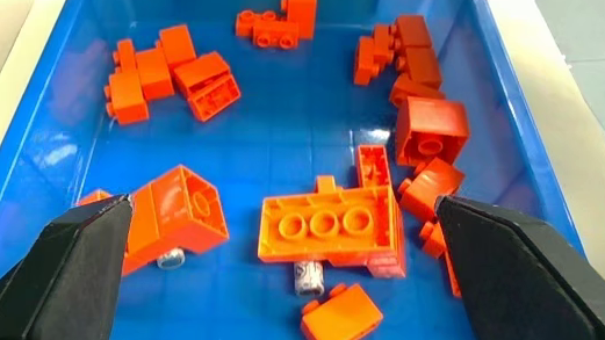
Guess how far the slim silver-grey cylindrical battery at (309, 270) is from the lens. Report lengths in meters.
Looks like 0.203 m.
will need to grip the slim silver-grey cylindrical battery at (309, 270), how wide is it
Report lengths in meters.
It's about 0.013 m across.
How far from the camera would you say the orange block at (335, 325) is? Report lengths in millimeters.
It's roughly 189 mm from the lens.
